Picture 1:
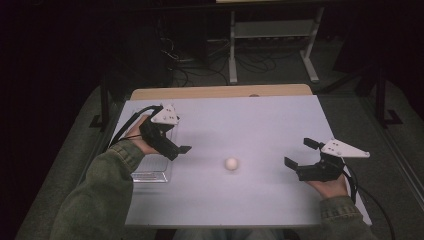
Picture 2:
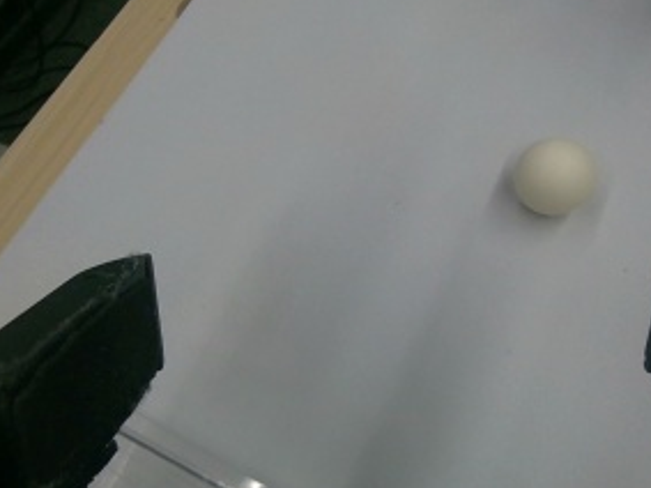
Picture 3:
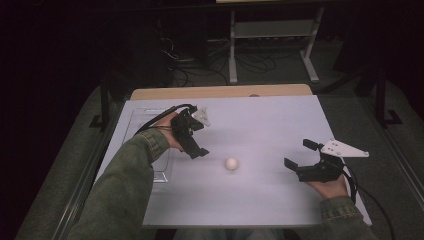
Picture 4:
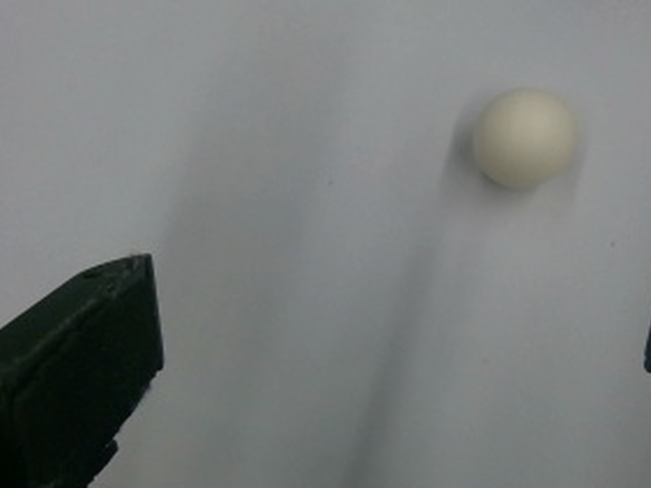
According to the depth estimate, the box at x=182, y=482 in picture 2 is 26.0cm from the camera.
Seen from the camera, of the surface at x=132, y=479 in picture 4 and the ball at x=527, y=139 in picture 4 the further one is the surface at x=132, y=479 in picture 4.
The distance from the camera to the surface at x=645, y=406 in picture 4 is 19.2cm.
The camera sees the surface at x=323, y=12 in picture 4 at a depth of 25.8cm.
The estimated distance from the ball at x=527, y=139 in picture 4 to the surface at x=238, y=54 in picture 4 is 15.8cm.
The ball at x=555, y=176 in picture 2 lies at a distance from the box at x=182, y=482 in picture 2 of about 24.3cm.
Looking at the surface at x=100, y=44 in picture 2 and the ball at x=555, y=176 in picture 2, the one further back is the surface at x=100, y=44 in picture 2.
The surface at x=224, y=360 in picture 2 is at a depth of 28.5cm.
